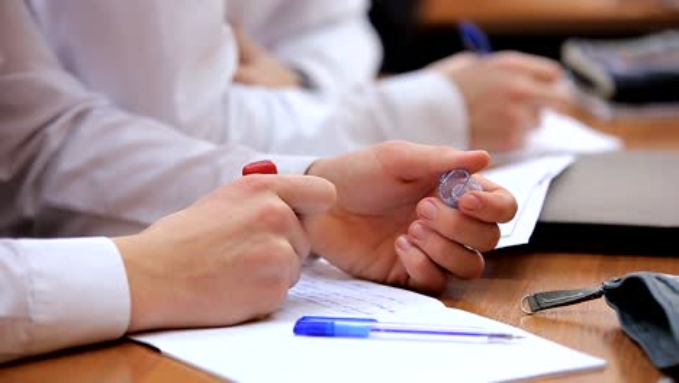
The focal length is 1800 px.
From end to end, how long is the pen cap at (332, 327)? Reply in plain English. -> close to 5.2 centimetres
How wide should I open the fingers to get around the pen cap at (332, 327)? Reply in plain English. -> About 1.1 centimetres.
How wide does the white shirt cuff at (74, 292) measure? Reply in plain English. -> 6.8 centimetres or so.
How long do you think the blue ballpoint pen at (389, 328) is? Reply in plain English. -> Estimated 14.4 centimetres.
